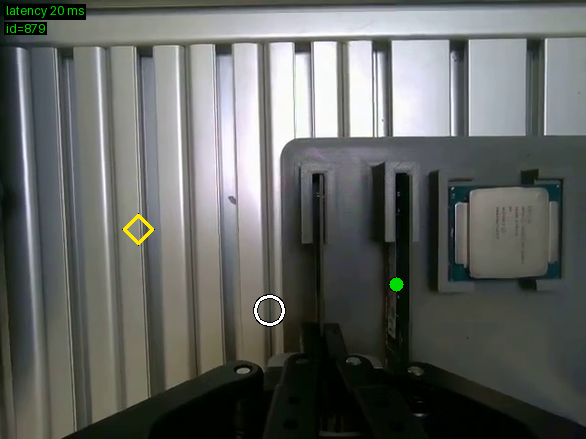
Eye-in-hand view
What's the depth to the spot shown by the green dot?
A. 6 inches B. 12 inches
A. 6 inches
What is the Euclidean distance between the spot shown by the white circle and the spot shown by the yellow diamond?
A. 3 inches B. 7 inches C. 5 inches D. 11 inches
A. 3 inches
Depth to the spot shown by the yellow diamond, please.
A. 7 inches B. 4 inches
A. 7 inches
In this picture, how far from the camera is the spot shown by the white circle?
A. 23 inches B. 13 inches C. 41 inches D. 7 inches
D. 7 inches
